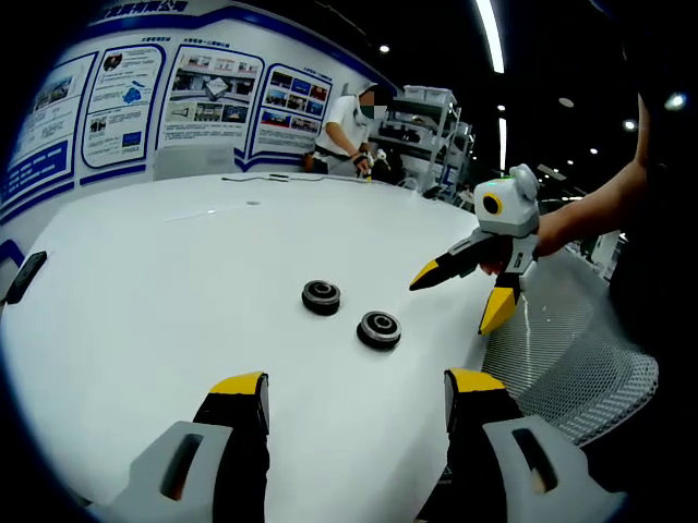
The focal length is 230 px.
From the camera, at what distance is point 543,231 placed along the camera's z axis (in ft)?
0.719

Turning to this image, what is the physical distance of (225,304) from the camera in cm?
21.9

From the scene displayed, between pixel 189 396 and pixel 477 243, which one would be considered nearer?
pixel 189 396

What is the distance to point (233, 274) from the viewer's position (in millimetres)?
272

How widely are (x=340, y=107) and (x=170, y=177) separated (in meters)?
1.239

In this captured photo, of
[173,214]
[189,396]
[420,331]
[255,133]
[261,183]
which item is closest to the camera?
[189,396]

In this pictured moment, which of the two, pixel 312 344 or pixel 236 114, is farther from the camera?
pixel 236 114

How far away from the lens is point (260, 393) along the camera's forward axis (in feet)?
0.275

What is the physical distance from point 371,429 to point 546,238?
0.968 feet

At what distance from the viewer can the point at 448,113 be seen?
2.076 m

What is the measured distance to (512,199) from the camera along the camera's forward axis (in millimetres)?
202

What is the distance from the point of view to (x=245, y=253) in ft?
1.070

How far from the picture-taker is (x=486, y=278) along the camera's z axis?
459mm

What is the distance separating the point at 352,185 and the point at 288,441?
1239 mm

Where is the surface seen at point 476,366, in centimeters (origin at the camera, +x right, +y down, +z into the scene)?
(13.8, 11.2, 21.5)

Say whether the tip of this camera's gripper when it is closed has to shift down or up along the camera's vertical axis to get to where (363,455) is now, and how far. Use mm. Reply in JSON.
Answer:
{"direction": "down", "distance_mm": 71}

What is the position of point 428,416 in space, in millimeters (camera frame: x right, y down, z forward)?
(62, 124, 155)

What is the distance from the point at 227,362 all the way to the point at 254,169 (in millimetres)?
2536

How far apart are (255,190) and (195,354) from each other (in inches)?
26.92

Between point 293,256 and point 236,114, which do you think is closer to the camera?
point 293,256

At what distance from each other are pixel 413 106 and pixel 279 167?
1751 mm

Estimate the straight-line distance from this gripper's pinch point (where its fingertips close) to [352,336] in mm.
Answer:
114

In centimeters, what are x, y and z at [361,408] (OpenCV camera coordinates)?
(0.7, 11.0, 15.6)

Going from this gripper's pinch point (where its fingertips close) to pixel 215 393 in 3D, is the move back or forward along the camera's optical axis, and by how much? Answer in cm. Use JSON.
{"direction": "back", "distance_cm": 3.9}

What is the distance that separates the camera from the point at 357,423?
0.143 meters

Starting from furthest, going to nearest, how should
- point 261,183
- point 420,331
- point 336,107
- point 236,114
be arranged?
point 236,114, point 336,107, point 261,183, point 420,331

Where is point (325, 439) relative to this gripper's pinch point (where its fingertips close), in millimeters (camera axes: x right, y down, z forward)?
(-23, 61, 10)
